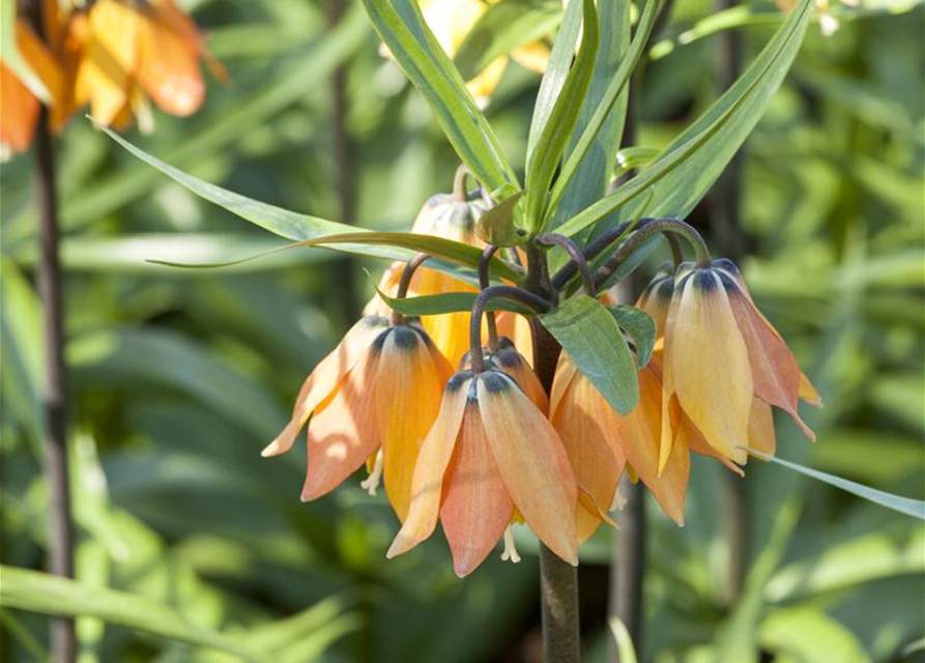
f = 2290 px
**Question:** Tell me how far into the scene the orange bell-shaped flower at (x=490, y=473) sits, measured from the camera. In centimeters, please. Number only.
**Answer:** 59.5

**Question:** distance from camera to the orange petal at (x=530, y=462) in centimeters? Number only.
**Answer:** 58.7

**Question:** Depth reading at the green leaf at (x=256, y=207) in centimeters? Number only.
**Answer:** 60.1

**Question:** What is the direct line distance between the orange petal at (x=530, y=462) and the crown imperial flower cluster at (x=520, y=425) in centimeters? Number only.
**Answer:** 1.0

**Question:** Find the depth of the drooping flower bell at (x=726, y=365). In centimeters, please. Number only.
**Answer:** 60.0

